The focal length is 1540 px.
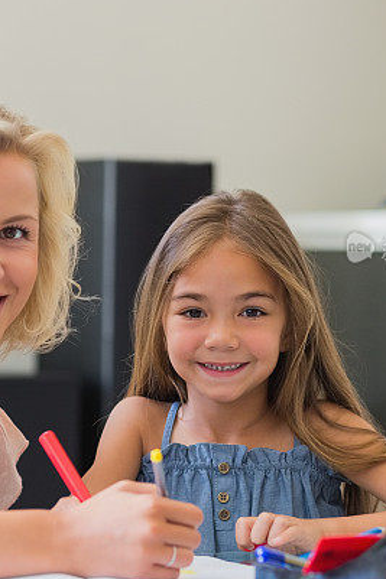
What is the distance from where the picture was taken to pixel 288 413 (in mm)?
1556

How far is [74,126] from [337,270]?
58cm

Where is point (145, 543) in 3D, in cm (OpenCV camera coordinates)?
(-3, 16, 100)

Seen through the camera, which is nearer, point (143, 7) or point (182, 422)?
point (182, 422)

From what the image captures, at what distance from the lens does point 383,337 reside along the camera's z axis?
2.94m

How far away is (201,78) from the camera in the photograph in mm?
3144

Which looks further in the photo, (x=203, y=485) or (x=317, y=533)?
(x=203, y=485)

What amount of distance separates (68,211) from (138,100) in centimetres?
166

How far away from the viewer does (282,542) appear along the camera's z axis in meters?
1.15

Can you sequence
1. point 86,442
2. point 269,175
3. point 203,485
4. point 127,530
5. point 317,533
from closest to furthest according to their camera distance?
point 127,530, point 317,533, point 203,485, point 86,442, point 269,175

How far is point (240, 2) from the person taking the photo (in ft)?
10.5

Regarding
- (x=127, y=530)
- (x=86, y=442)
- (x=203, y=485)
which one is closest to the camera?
(x=127, y=530)

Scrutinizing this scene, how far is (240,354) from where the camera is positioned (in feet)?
4.88

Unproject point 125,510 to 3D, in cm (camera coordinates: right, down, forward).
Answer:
(-4, 15, 102)

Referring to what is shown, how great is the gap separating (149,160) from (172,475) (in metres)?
1.24

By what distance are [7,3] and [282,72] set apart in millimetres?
661

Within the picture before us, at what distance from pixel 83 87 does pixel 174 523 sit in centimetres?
204

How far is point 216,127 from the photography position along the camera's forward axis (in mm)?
3170

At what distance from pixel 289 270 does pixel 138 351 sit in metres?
0.19

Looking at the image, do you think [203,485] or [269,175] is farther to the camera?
[269,175]

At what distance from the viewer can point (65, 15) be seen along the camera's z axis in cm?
296

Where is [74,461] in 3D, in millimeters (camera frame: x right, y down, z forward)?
(-201, 291, 2616)

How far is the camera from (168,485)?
154cm
